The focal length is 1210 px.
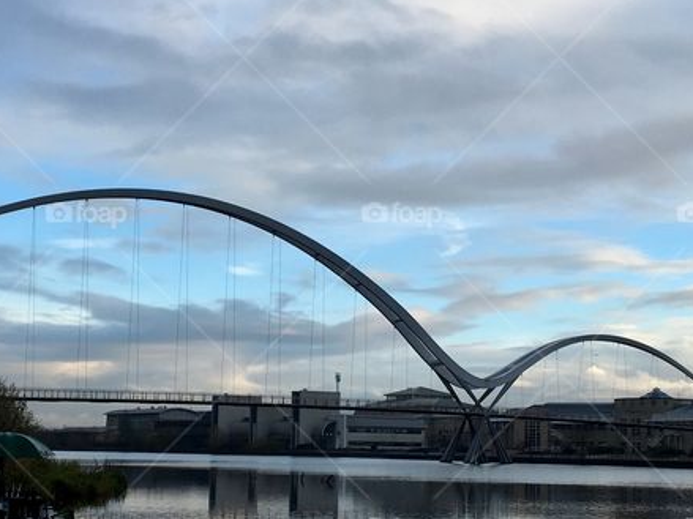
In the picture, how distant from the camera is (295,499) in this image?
57058mm

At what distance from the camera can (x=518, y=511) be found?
49861mm

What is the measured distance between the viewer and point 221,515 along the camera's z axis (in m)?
43.9

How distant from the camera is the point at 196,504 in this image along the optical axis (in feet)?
166

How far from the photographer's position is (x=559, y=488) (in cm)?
7612

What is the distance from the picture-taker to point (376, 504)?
54304 mm

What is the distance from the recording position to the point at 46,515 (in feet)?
114

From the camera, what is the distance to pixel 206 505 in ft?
163
